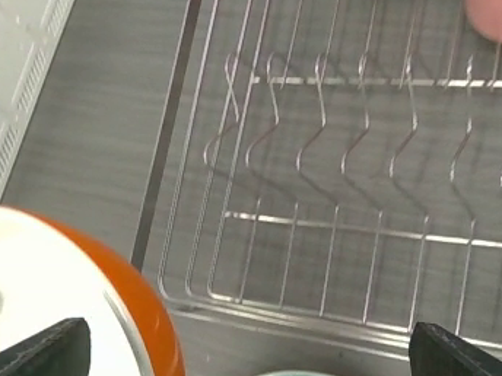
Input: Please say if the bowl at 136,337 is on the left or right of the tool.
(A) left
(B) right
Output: (A) left
